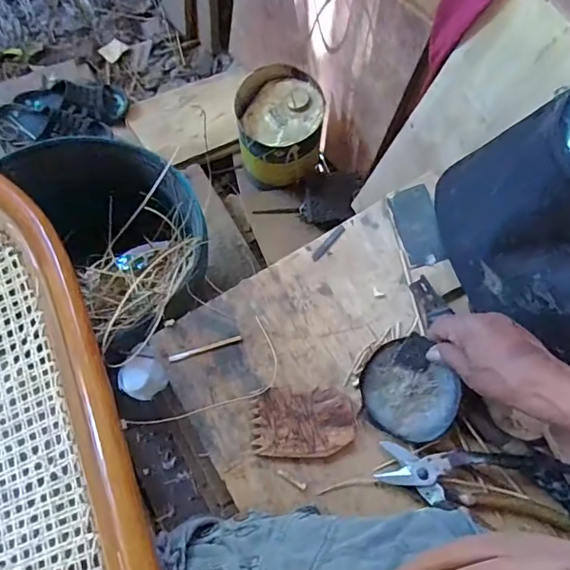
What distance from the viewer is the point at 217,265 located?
2.863ft

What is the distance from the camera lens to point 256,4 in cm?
102.7

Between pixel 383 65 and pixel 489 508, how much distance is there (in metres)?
0.69

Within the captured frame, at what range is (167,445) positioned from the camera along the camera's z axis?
31.41 inches

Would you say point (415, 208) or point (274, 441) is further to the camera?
point (415, 208)

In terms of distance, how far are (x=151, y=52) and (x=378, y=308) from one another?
1112 millimetres

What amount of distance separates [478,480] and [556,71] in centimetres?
41.1

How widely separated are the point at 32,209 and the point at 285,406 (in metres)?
0.33

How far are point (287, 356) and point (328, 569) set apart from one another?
0.21 metres

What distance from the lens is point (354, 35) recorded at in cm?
84.0

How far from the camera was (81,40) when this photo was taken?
131.1cm

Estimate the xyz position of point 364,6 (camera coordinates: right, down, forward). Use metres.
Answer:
(0.132, -0.463, 0.797)

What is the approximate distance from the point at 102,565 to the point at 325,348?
0.28 metres

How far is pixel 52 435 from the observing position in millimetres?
429

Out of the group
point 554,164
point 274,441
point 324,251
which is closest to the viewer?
point 554,164

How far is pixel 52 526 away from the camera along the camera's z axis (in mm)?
405

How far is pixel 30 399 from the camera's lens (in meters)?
0.44

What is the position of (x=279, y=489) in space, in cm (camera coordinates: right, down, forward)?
(-0.5, 20.3, 47.5)

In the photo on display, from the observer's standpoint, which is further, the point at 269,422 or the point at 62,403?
the point at 269,422

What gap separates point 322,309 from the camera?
53.7 cm

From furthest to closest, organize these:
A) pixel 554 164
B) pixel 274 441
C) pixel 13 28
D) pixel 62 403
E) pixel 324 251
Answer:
pixel 13 28 → pixel 324 251 → pixel 274 441 → pixel 62 403 → pixel 554 164

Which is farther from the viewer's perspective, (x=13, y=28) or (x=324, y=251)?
(x=13, y=28)

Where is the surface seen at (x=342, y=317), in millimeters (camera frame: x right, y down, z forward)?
(64, 36, 532)
